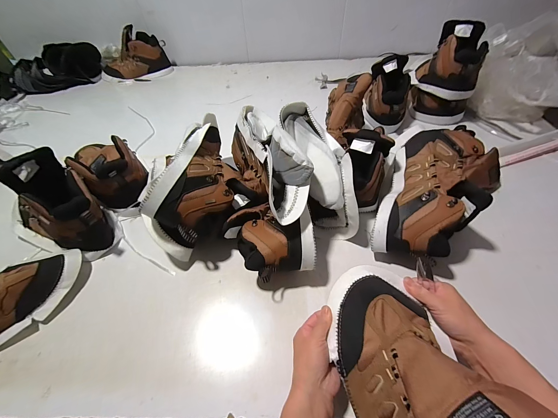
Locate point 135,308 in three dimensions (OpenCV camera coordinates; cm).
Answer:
(-25.3, 17.6, 44.2)

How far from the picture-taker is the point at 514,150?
0.676 metres

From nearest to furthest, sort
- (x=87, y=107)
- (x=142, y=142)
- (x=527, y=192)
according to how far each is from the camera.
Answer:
(x=527, y=192) < (x=142, y=142) < (x=87, y=107)

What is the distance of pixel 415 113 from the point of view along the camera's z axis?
30.26 inches

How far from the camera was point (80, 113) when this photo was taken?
0.927m

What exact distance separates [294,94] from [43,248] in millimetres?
835

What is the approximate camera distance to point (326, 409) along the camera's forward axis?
0.293 m

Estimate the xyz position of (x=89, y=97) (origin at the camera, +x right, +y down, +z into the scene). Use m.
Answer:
(-0.761, -0.446, 1.008)

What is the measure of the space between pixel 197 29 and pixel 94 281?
41.49 inches

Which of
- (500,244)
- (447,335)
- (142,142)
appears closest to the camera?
(447,335)

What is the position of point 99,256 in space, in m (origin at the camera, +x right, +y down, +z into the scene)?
(-0.361, 0.095, 0.506)

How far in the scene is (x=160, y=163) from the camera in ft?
1.737

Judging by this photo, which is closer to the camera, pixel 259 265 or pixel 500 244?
pixel 259 265

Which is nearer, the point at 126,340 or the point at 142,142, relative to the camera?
the point at 126,340

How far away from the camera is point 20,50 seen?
110.9cm

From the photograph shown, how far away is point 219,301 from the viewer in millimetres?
448

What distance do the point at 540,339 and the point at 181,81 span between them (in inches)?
49.82

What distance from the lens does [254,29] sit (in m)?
1.041

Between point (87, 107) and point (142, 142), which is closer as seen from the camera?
point (142, 142)

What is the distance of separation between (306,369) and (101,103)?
114.9cm

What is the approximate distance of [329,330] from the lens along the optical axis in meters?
0.343

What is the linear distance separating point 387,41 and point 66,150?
123.3 cm

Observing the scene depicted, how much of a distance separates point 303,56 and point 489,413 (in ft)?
4.070
